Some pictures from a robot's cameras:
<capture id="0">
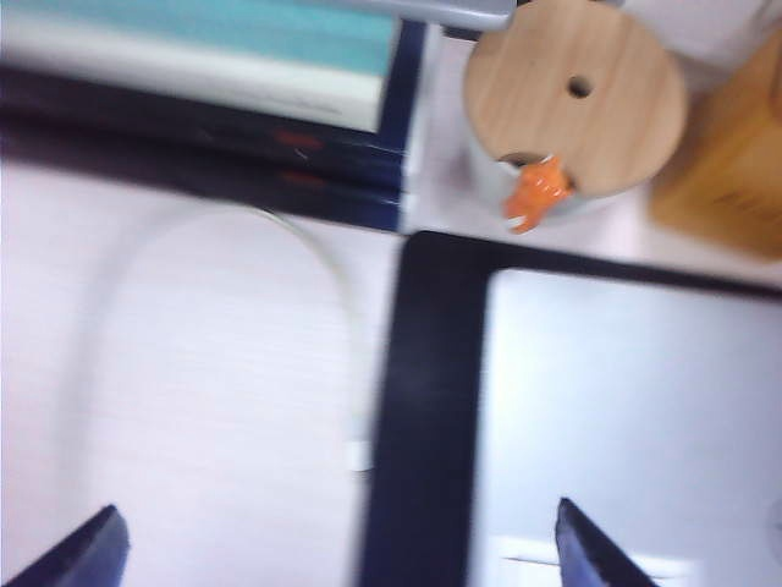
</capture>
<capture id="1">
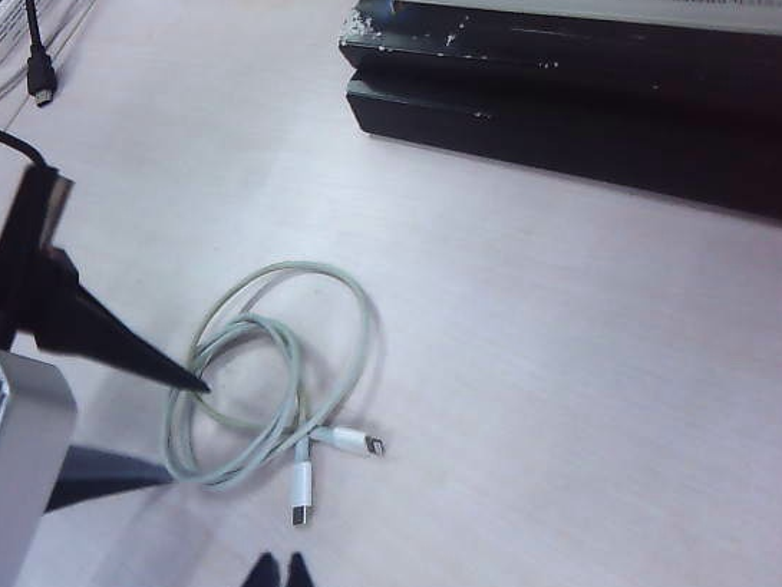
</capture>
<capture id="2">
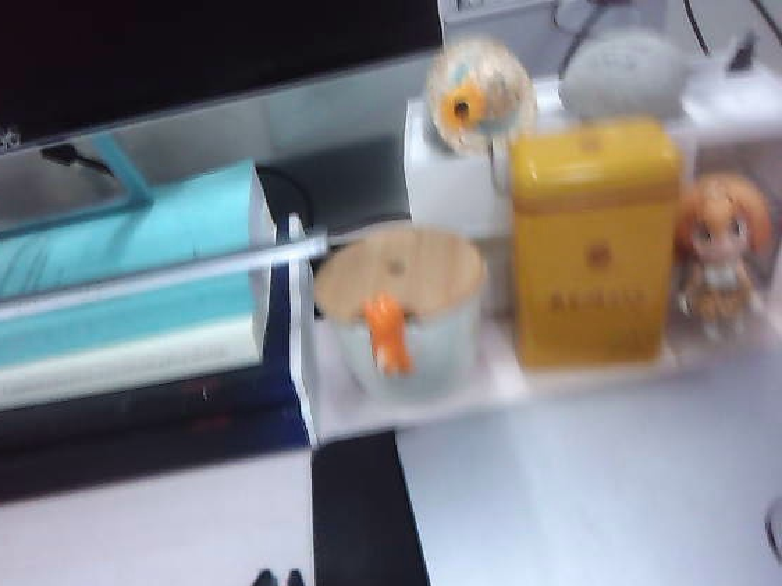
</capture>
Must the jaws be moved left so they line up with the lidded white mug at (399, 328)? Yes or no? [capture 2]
no
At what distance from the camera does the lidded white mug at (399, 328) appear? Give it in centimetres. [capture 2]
The depth of the lidded white mug at (399, 328) is 33.4 centimetres.
